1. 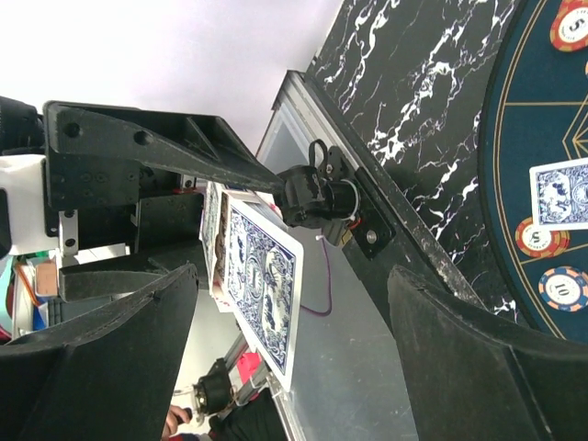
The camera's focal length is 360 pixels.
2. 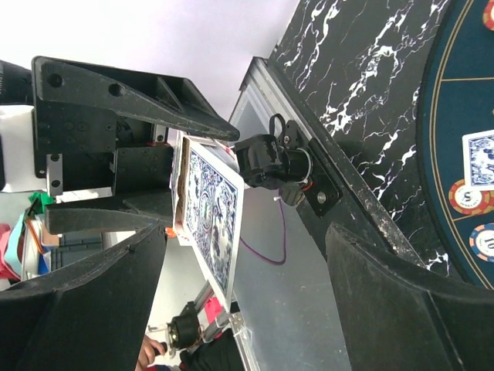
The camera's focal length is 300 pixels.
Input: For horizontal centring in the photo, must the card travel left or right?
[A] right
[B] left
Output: B
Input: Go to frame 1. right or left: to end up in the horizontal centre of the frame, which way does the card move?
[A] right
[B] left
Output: B
